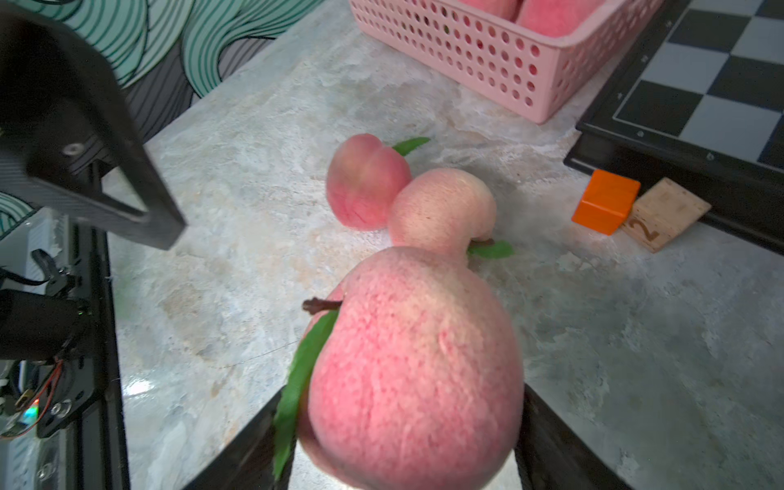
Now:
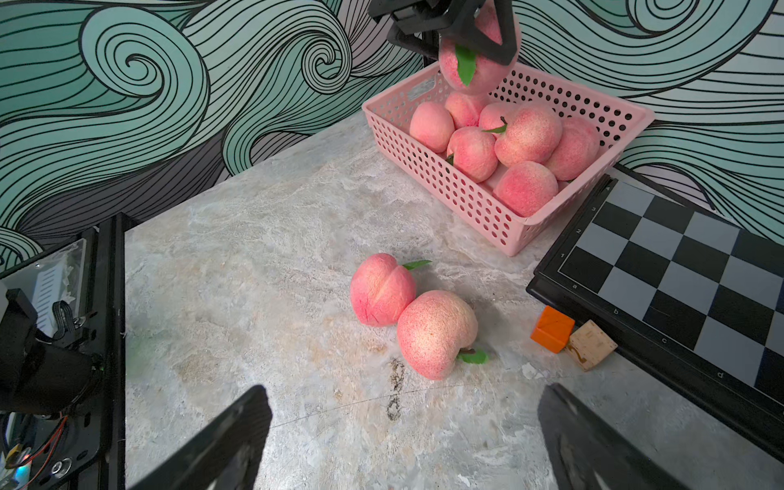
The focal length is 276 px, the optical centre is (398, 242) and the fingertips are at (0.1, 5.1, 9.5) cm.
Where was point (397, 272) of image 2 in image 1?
[381, 153]
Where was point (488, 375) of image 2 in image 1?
[514, 273]
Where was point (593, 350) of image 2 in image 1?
[671, 217]
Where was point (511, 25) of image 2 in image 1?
out of view
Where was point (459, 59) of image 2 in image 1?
out of view
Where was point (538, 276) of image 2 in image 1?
[583, 131]
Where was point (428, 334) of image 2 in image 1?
[424, 219]
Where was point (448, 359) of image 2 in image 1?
[454, 248]
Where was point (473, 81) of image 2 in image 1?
out of view
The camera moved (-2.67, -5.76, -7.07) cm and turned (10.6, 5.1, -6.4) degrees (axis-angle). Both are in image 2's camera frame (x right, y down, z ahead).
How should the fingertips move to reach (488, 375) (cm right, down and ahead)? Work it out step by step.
Match in image 1: (514, 273)
Lens distortion: small, but non-square pixels can throw off triangulation
Depth by eye ≈ 28.5 cm
Right of the camera ≈ 9.2 cm
Down from the camera ≈ 12.8 cm
From the fingertips = (right, down, depth) − fingertips = (9.2, 12.8, 28.5) − (0.1, 5.1, 9.5) = (9.1, 7.7, 19.0) cm
Between the fingers? no
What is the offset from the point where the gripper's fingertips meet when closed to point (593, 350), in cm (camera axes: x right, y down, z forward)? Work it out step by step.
Match in image 1: (671, 217)
Lens distortion: small, but non-square pixels can throw off triangulation
Depth by eye ≈ 26.0 cm
Right of the camera ≈ 18.4 cm
Down from the camera ≈ 9.5 cm
From the fingertips = (right, down, depth) − fingertips = (18.4, 9.5, 26.0) − (0.1, 5.1, 9.5) = (18.3, 4.4, 16.5) cm
Between the fingers? no
